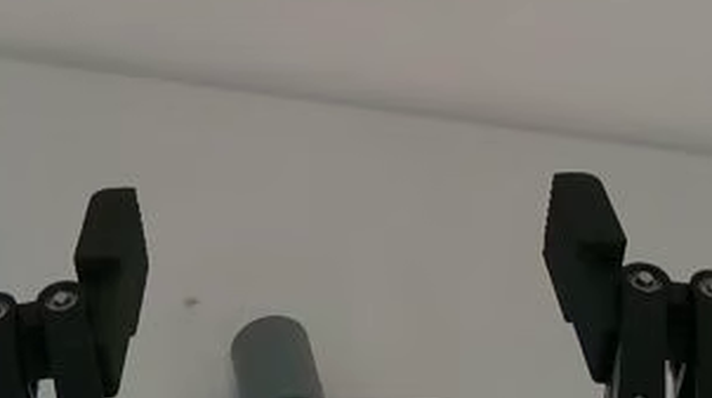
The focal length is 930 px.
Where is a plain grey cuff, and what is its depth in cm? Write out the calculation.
Pixel: (274, 366)
Opposite edges: (233, 371), (312, 356)
Apparent size = sqrt((312 - 233)^2 + (371 - 356)^2) = 80 px
Physical size ≈ 2.5 cm
Depth = focal length * physical size / apparent size = 930 * 2.5 / 80 = 29.1 cm
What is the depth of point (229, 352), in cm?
32.7
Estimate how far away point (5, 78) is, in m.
0.485
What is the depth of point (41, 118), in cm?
45.3
